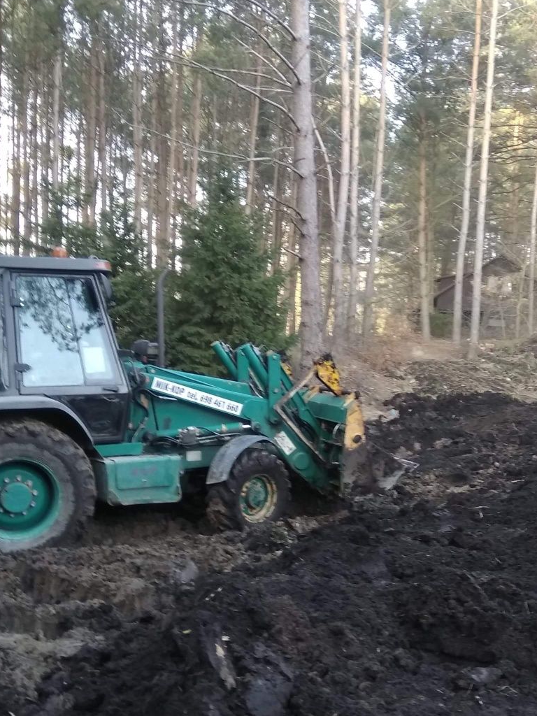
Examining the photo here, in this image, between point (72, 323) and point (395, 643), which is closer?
point (395, 643)

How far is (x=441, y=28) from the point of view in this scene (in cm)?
2933

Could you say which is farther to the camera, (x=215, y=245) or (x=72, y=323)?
(x=215, y=245)

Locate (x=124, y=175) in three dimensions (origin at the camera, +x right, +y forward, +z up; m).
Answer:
(-4.33, 34.14, 5.49)

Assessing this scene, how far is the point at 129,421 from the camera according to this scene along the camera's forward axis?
8.51 m

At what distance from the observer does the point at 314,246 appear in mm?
14762

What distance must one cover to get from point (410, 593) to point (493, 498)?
4.81 metres

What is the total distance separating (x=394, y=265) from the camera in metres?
39.2

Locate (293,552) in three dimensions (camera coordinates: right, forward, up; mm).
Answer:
(171, 7551, -1353)

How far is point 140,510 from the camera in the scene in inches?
354

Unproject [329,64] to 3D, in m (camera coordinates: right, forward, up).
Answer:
(1.35, 24.45, 6.36)

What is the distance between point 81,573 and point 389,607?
217 centimetres

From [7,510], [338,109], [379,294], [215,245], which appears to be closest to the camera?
[7,510]

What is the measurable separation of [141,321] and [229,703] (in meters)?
11.5

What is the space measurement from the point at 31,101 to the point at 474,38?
40.2 ft

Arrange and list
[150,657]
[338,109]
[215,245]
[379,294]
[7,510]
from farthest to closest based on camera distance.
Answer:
[379,294] > [338,109] > [215,245] > [7,510] > [150,657]

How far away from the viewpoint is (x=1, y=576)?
703cm

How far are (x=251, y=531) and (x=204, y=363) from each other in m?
6.55

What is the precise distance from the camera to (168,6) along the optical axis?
26.6 m

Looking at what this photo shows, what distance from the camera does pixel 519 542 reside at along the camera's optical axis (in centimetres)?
839

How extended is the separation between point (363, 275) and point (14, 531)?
3475cm

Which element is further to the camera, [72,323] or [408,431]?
[408,431]

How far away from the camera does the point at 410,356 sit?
2775 cm
